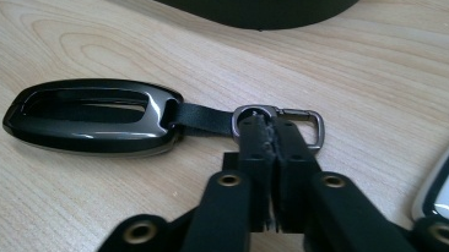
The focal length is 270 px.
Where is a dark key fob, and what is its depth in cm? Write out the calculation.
Pixel: (90, 115)
Edges: (4, 117), (168, 117)
Apparent size = 168 - 4 = 164 px
Actual size: about 7.6 cm
Depth = focal length * actual size / apparent size = 270 * 7.6 / 164 = 12.5 cm
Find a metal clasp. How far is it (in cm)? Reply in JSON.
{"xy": [293, 114], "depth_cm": 13.1}
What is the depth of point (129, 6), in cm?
18.4
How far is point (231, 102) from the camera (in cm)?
14.0
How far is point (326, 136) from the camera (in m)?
0.126
